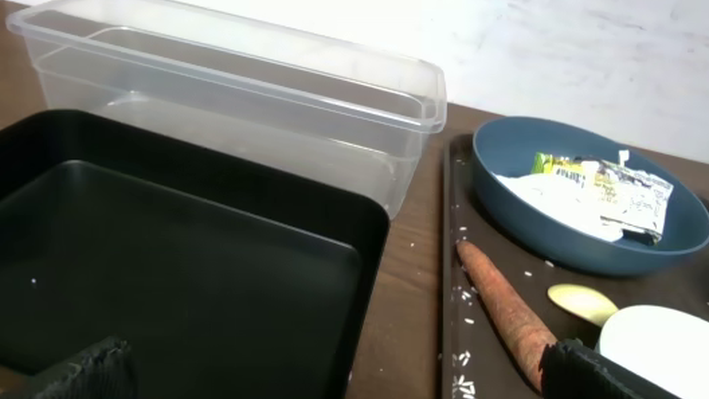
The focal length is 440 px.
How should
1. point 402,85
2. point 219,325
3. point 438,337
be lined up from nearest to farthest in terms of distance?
point 219,325
point 438,337
point 402,85

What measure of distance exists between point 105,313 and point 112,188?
11.9 centimetres

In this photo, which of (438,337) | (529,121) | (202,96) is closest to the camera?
(438,337)

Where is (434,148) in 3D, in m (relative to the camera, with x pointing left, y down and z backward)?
(-0.086, -0.055, -0.477)

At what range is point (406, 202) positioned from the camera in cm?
38.8

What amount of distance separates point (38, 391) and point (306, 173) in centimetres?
27.0

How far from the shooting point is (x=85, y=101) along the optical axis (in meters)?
0.33

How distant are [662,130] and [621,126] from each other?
0.173 ft

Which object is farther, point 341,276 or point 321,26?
point 321,26

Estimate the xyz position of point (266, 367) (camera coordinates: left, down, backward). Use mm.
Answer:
(48, 92, -234)

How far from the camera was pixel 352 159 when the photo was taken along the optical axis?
315mm

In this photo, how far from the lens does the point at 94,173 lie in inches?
13.05

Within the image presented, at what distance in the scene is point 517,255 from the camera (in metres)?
0.35

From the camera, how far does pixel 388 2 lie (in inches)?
20.81

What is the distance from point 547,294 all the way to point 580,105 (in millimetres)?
349

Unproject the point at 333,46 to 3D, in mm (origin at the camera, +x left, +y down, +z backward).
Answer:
(19, -136, -391)

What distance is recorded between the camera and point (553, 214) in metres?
0.35

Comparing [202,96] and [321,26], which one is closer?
[202,96]

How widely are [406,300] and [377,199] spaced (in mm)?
82

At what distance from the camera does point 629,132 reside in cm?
58.8

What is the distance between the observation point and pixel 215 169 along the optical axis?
1.037ft

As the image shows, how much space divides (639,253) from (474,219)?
0.400 feet

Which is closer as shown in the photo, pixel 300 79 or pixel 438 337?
pixel 438 337
